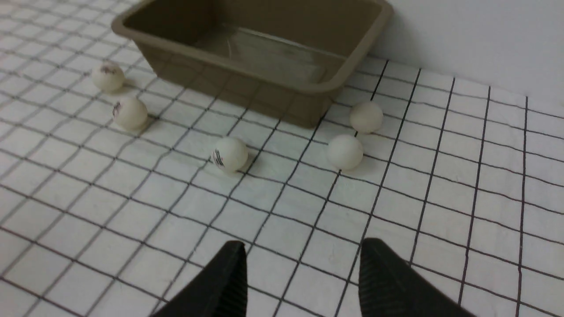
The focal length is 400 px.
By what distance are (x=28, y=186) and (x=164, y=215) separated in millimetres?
152

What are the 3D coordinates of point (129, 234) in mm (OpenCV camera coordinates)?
(-154, 66, 384)

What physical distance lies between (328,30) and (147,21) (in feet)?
0.815

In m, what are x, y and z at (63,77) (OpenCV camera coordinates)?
(-0.310, -0.120, 0.548)

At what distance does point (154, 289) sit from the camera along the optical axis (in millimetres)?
348

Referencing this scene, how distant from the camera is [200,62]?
1.513 feet

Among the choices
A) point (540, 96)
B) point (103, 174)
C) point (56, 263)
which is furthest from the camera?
point (540, 96)

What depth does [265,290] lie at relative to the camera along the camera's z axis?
35.1 cm

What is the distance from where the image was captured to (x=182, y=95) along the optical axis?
52.6 centimetres

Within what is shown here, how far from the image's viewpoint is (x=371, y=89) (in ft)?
1.786

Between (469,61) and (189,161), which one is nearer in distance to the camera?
(189,161)

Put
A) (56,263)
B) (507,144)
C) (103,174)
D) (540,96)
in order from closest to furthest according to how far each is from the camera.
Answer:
1. (56,263)
2. (103,174)
3. (507,144)
4. (540,96)

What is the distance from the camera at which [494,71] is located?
53.6 cm

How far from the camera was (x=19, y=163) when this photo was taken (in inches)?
17.34

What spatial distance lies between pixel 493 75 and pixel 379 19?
179 mm

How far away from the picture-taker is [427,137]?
0.484 m

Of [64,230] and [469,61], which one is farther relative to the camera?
[469,61]

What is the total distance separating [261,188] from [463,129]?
26.3 centimetres

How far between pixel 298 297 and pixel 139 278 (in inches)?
5.58

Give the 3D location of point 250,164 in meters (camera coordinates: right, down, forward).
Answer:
(-0.045, -0.001, 0.448)

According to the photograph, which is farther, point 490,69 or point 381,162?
point 490,69

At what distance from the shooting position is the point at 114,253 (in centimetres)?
37.0

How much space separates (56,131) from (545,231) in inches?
21.55
